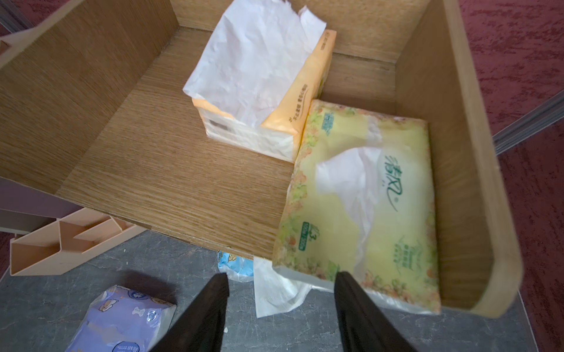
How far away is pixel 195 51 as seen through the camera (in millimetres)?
259

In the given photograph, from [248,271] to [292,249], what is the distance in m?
0.319

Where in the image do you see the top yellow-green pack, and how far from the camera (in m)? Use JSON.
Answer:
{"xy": [363, 207], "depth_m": 0.117}

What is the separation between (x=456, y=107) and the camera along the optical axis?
0.129 m

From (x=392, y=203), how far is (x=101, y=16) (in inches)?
11.32

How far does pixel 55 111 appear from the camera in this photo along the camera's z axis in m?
0.166

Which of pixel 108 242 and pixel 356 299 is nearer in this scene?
pixel 356 299

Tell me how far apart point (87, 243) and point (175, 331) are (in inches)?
21.25

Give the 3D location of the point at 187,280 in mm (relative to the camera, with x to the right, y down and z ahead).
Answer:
(-201, 225, 438)

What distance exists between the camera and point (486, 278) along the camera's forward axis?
0.088 metres

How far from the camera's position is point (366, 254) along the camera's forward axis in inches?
4.38

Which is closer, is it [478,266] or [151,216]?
[478,266]

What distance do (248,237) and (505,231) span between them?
0.491ft

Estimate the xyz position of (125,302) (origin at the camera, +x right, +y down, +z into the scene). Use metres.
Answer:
(-0.287, 0.228, 0.370)

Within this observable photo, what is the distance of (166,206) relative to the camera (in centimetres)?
17.5

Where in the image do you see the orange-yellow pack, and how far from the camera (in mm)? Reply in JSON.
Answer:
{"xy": [265, 91], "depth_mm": 153}

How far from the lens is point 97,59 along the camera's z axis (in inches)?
7.38

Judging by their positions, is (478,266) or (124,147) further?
(124,147)

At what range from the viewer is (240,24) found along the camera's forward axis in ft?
0.521
